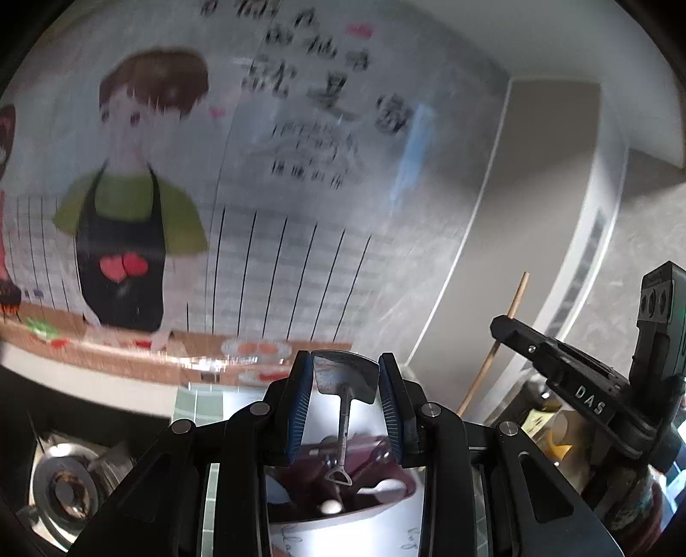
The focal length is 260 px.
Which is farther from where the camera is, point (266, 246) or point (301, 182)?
point (266, 246)

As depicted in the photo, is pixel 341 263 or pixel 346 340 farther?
pixel 346 340

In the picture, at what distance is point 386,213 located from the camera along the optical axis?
0.37 meters

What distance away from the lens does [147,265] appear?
0.29 m

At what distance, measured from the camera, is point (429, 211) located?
38.8cm

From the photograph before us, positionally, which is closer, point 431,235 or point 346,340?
point 431,235

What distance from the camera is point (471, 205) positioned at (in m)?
0.41

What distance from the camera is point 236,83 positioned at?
220 millimetres

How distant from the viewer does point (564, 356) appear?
11.1 cm

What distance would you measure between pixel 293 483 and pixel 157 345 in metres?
0.30

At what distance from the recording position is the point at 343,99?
0.883ft

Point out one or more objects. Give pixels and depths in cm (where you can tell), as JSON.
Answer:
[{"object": "steel gas burner", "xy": [64, 489]}, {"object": "dark purple plastic utensil holder", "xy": [377, 484], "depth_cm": 27.7}, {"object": "thin wooden chopstick", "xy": [520, 291]}, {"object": "small metal spatula", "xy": [344, 388]}, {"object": "table", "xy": [343, 536]}]

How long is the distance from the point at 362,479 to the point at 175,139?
492 mm

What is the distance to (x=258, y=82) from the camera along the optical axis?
8.99 inches

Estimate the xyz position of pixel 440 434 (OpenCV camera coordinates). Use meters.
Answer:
(0.026, 0.040, 0.061)

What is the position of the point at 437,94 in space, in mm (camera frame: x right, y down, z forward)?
(139, -291, 294)

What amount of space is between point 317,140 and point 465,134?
24.4 cm

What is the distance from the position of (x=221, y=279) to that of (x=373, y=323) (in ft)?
0.86
